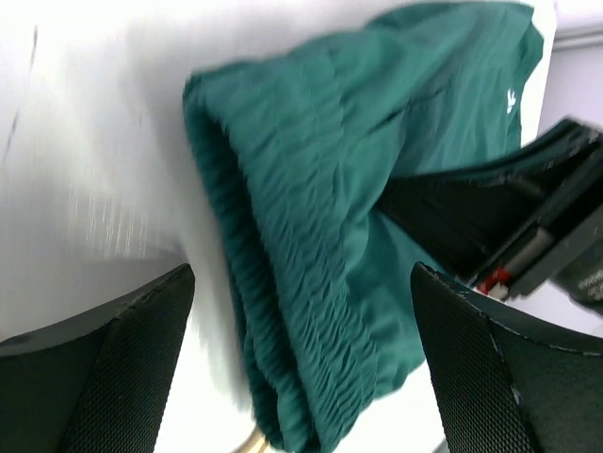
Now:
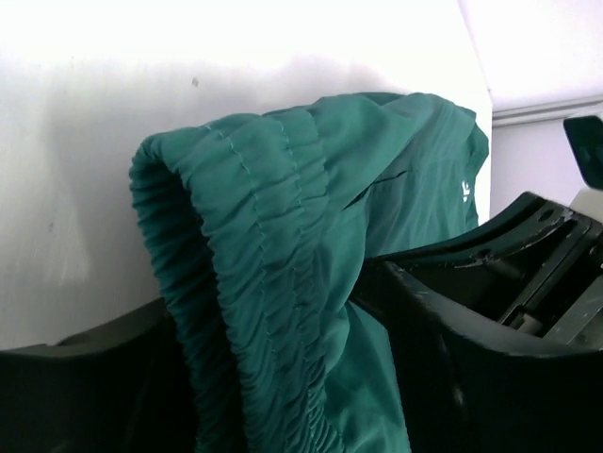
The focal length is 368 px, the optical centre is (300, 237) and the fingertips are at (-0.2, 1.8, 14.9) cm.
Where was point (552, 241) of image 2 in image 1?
[574, 161]
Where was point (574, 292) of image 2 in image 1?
[588, 206]
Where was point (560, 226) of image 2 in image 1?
[583, 147]
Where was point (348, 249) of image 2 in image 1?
[372, 168]
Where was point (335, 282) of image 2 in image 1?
[356, 198]
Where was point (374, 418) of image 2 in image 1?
[390, 307]
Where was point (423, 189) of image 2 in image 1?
[462, 104]
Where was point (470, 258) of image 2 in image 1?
[494, 177]
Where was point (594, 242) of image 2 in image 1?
out of view
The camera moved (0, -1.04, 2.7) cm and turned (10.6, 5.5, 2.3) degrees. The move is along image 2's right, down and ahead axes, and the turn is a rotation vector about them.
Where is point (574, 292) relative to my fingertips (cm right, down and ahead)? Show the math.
In image 1: (588, 206)
Lens distortion: small
With the camera's turn undone = (588, 206) rotated by (-10.6, -5.5, -2.3) degrees = (535, 264)
Shift in x = 535 - 574 = -39 px
Pixels from centre = 535 - 300 = 235 px
Depth = (focal length * move right - pixels from centre * move ahead) / shift = (368 * 0 - 235 * 2.7) / (-39) = (0 - 634.5) / (-39) = -634.5 / (-39) = 16.3 cm
Right of the camera ≈ 12.4 cm
Down from the camera ≈ 2.4 cm
From the fingertips = (right, down, depth) - fingertips = (12.4, 2.4, 16.3) - (-0.2, 1.8, 14.9) = (12.6, 0.6, 1.4) cm
Between the fingers? no
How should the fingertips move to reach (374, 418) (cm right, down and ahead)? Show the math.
In image 1: (390, 307)
Lens distortion: small
With the camera's turn undone = (390, 307) rotated by (-10.6, -5.5, -2.3) degrees = (361, 376)
Shift in y = 376 - 418 = -42 px
Pixels from centre = 376 - 237 = 139 px
Depth = (focal length * move down - pixels from centre * move ahead) / shift = (368 * (-1.04) - 139 * 2.7) / (-42) = (-382.72 - 375.3) / (-42) = -758.02 / (-42) = 18.0 cm
Right of the camera = (x - centre x) * depth / focal length = (374 - 300) * 18.0 / 368 = 3.6 cm
Down from the camera = (y - centre y) * depth / focal length = (418 - 237) * 18.0 / 368 = 8.9 cm
From the fingertips = (right, down, depth) - fingertips = (3.6, 8.9, 18.0) - (-0.2, 1.8, 14.9) = (3.8, 7.1, 3.1) cm
Between the fingers? no
